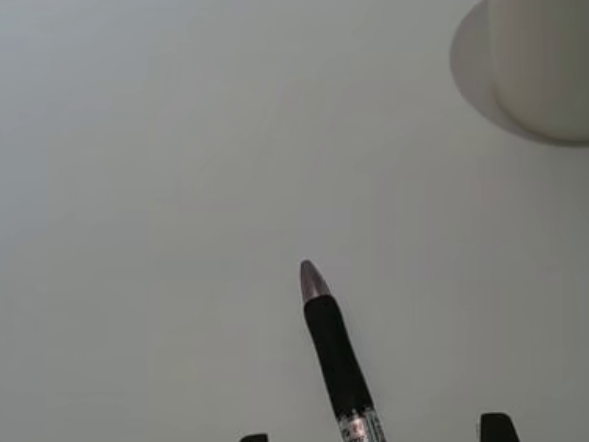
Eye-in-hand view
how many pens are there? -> There is one pen.
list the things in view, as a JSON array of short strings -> ["pen", "white cup-like object", "white surface", "gripper fingertips"]
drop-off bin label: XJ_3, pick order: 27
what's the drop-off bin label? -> XJ_3
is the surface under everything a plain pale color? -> Yes, the surface is plain and pale.
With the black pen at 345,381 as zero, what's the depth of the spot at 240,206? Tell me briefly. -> Relative to the black pen at 345,381, the spot at 240,206 is further back by 3.3 cm.
